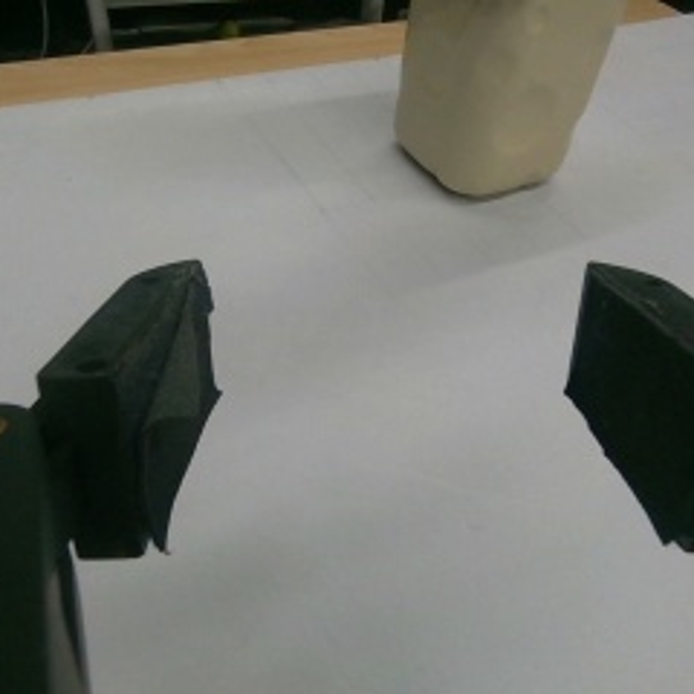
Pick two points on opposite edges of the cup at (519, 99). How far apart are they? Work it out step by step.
Real size ≈ 9.8 cm
Edges: (397, 99), (588, 99)
Apparent size = 588 - 397 = 191 px
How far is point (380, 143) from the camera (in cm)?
37.2
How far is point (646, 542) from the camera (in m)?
0.21
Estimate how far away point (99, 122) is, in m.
0.35
